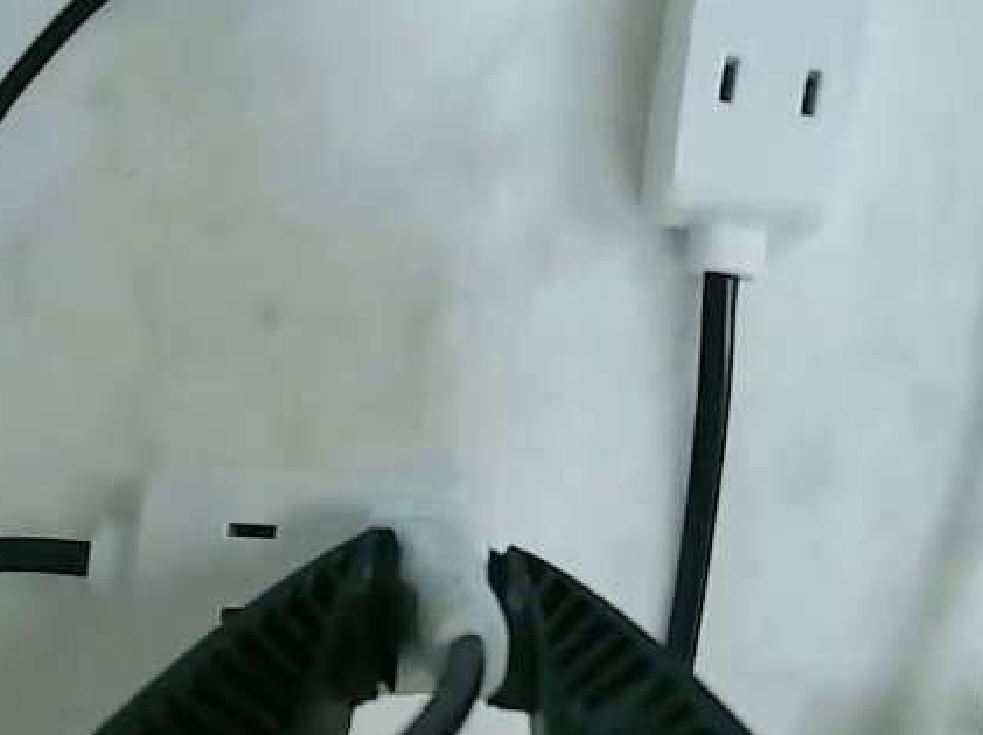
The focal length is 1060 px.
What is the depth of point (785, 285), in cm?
16.7
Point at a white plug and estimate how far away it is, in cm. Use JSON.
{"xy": [190, 542], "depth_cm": 15.2}
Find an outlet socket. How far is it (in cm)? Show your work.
Location: (767, 64)
Edges: (663, 48), (859, 78)
Size in the image = sqrt((859 - 663)^2 + (78 - 48)^2) = 198 px
Real size ≈ 2.8 cm
Depth = focal length * real size / size in the image = 1060 * 2.8 / 198 = 15.0 cm
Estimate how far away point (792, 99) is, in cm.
15.0
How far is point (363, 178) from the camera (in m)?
0.170
